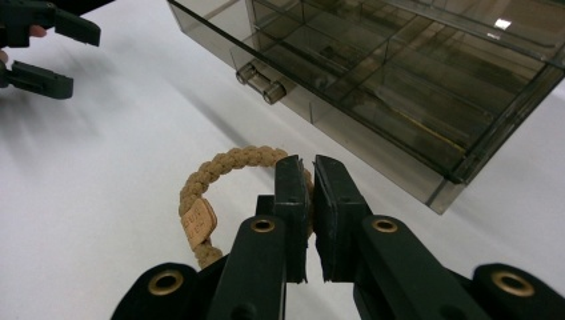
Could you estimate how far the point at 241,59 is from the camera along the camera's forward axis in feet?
0.58

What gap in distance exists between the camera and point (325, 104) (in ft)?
0.45

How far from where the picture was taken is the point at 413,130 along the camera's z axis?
0.642 feet

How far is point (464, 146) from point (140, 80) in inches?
12.29

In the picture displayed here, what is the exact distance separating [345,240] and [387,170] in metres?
0.07

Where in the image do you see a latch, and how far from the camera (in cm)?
(260, 83), 16.5 cm

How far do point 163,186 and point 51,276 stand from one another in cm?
9.5

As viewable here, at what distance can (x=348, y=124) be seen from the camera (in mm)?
134

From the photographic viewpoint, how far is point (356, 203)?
7.3cm

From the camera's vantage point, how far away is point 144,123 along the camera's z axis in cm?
27.8

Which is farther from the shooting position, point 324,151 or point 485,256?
point 324,151

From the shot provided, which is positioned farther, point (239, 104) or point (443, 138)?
point (239, 104)

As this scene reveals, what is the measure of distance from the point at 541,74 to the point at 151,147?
0.27 m

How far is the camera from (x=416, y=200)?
20.5cm

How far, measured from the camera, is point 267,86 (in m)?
0.16

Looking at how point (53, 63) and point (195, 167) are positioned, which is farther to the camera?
point (53, 63)

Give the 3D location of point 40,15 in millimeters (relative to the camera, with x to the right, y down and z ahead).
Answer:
(-237, -142, 284)

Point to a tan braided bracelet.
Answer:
[227,163]

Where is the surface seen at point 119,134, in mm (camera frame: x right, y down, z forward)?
(-155, -24, 274)
